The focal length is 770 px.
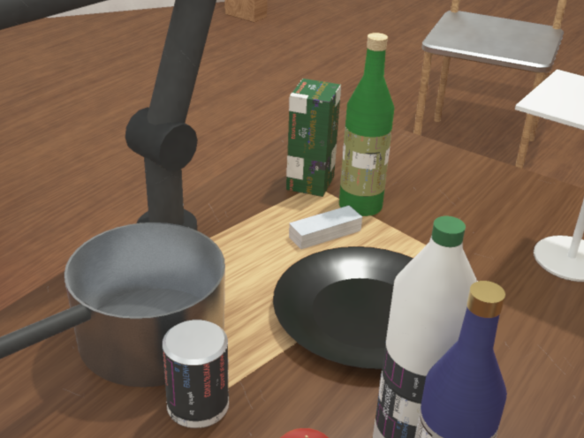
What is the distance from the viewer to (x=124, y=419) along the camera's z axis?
36.29 inches

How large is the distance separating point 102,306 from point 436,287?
0.534 meters

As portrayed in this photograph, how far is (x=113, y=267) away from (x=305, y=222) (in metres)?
0.320

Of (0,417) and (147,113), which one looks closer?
(0,417)

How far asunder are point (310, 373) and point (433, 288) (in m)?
0.310

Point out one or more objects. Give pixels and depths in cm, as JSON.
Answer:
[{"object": "block", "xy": [325, 227], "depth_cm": 122.7}, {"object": "pot", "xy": [125, 287], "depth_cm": 110.2}, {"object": "box", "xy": [312, 136], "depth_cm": 129.5}, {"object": "bottle", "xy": [420, 336], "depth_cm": 75.9}]

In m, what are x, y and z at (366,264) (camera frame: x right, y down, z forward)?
(0.113, 0.069, 1.174)

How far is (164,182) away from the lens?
1141mm

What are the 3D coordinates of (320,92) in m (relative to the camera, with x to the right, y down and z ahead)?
(0.047, -0.210, 1.282)

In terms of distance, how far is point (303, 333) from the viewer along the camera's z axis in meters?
1.035

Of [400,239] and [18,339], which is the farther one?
[400,239]

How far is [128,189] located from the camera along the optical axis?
2665 mm

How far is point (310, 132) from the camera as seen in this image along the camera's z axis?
1.293 m

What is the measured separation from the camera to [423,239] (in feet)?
4.125

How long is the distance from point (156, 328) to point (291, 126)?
19.84 inches

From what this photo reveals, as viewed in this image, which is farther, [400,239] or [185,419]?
[400,239]

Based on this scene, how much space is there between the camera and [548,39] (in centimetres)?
273.3

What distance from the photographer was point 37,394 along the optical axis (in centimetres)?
95.0
